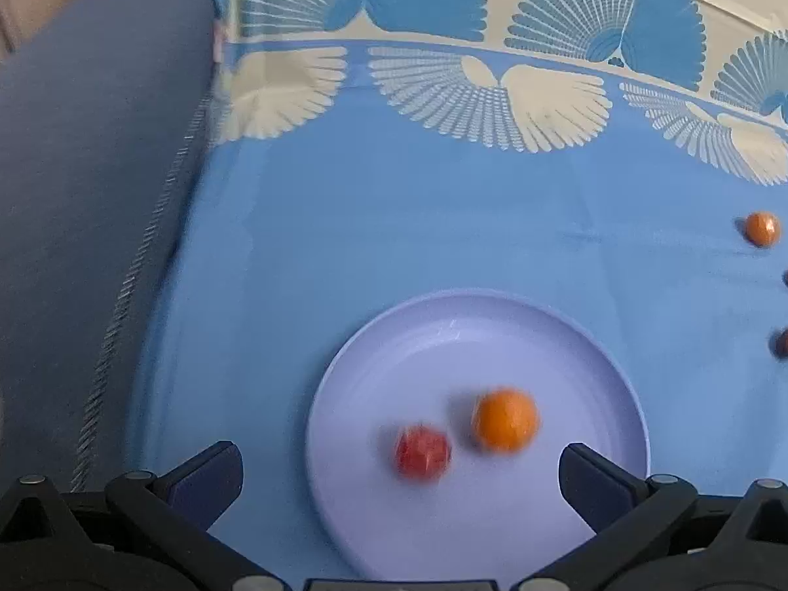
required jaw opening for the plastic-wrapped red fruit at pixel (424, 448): 31 mm
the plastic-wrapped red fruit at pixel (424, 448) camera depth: 256 mm
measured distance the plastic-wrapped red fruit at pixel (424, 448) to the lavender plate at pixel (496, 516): 60 mm
